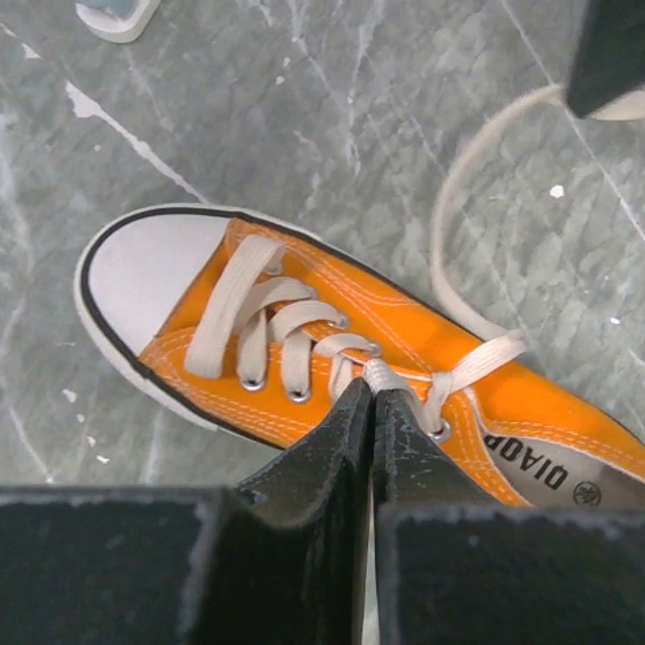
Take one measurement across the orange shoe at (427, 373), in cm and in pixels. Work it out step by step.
True size ~ 21.0 cm
Opposite edges: (76, 277), (622, 427)
Apparent size = sqrt((622 - 76)**2 + (427 - 277)**2) = 566 px
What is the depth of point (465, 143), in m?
0.283
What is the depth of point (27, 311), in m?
0.248
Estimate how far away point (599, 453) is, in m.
0.207
